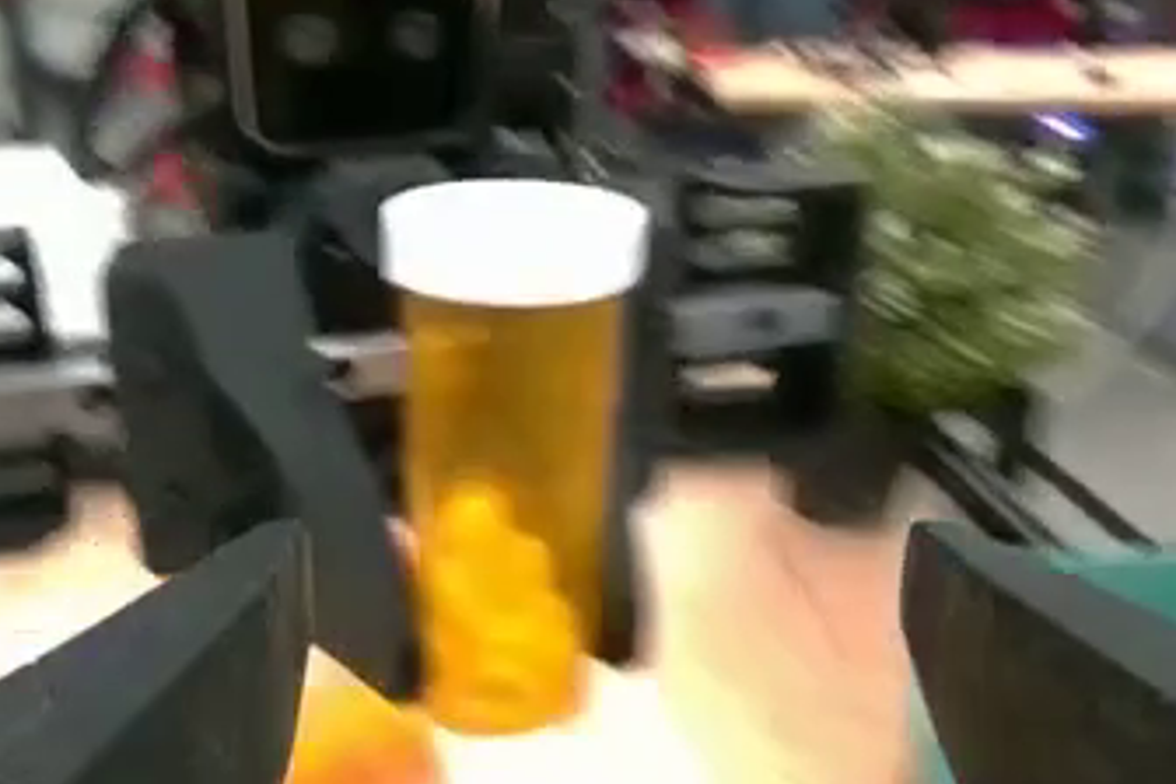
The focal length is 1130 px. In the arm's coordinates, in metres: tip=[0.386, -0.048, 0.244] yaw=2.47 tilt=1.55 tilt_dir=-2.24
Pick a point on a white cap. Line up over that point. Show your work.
White cap: pixel (495, 243)
Where the gripper would land: below the image
Error right in the image ≈ -0.011 m
Error up in the image ≈ 0.013 m
Image right, in the arm's axes = (cos(yaw), sin(yaw)) = (cos(2.47), sin(2.47)) = (-0.783, 0.622)
Image up, in the arm's axes = (-sin(yaw), cos(yaw)) = (-0.622, -0.783)
Move = error right × image right + error up × image up = -0.011 × (-0.783, 0.622) + 0.013 × (-0.622, -0.783) = (0.001, -0.017) m
New position = tip + move = (0.386, -0.048) + (0.001, -0.017) = (0.387, -0.065) m
Length of the move = √(0.001² + (-0.017)²) = 0.017 m
Lined up to begin with (within 0.02 m)? 0.017 < 0.02, so yes
